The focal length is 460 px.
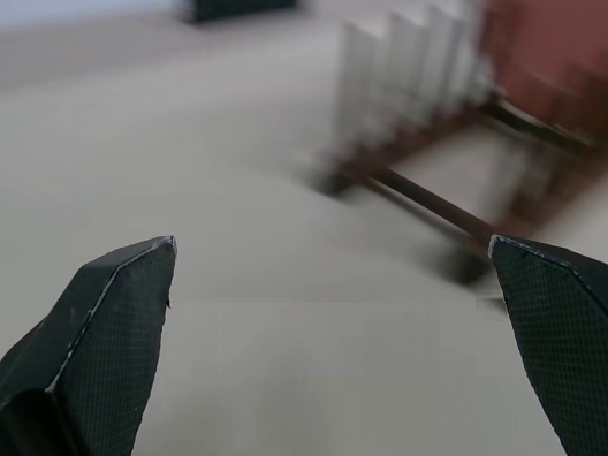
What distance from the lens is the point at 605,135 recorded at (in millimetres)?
275

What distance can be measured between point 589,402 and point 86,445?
0.074m

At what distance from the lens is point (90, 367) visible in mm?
63

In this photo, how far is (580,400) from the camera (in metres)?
0.074

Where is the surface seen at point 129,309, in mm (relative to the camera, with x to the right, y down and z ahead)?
(-29, 14, 76)

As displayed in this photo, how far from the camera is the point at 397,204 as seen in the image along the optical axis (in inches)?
11.49

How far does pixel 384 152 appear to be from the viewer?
12.69 inches

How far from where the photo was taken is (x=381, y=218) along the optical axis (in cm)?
28.0

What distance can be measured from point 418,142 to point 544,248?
0.841 ft

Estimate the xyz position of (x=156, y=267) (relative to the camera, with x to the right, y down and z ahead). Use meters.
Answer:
(-0.030, 0.008, 0.092)

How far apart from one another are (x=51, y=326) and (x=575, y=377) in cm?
8.1

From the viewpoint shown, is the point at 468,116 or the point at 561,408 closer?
the point at 561,408

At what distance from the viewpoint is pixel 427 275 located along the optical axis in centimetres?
24.2

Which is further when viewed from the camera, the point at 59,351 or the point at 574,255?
the point at 574,255

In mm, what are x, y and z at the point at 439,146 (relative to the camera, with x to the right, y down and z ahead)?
(102, -62, 348)

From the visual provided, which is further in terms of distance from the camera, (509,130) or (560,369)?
(509,130)

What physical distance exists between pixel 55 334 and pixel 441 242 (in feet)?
0.766

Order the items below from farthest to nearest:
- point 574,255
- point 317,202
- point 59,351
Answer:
1. point 317,202
2. point 574,255
3. point 59,351

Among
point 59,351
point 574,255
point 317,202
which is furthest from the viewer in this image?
point 317,202

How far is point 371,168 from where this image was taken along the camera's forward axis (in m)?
0.306

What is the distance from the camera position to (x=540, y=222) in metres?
0.267

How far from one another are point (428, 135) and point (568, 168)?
4.00 inches

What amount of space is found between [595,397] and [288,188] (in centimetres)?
23.9
